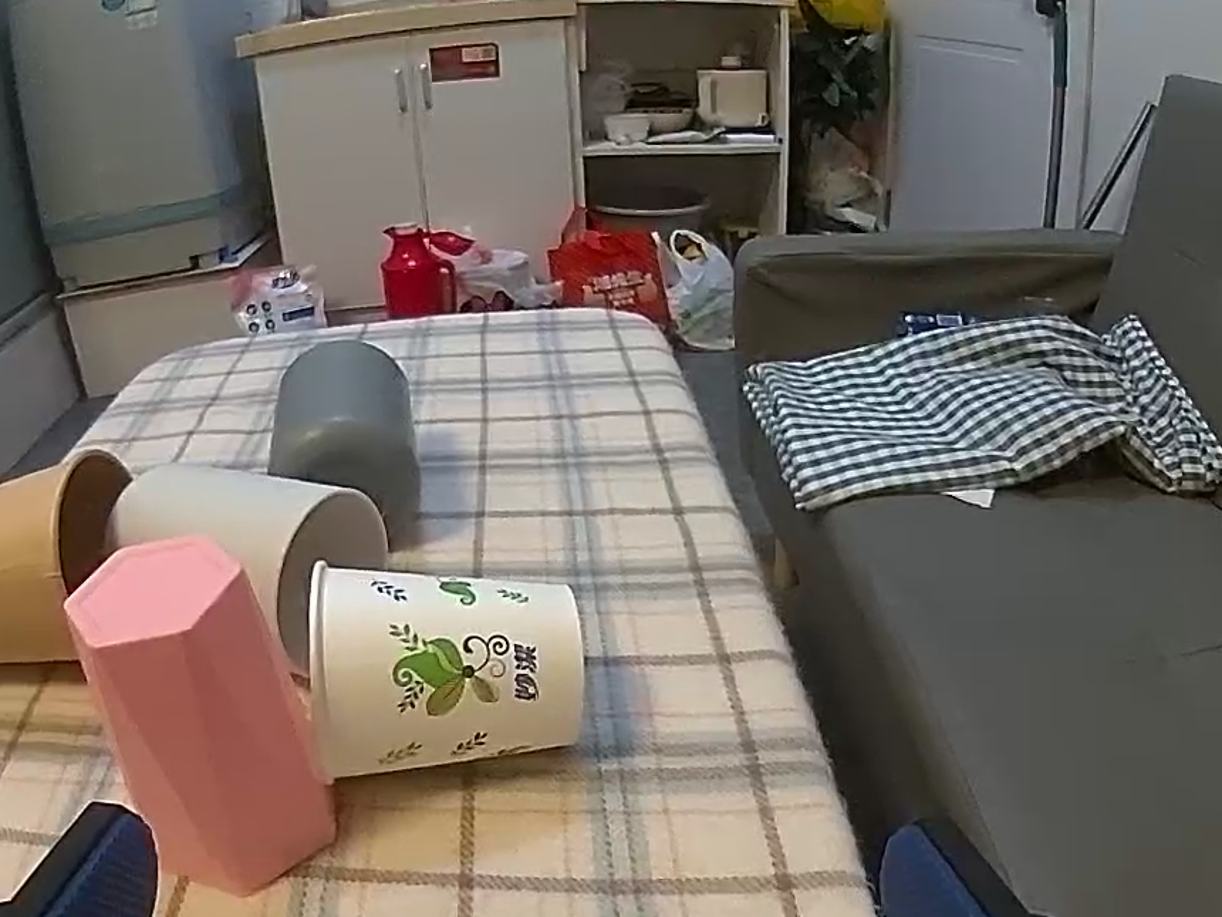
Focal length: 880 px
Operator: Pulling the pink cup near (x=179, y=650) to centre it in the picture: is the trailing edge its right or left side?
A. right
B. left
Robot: B.
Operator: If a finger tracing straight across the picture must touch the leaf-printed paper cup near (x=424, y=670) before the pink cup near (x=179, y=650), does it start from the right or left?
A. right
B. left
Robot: A.
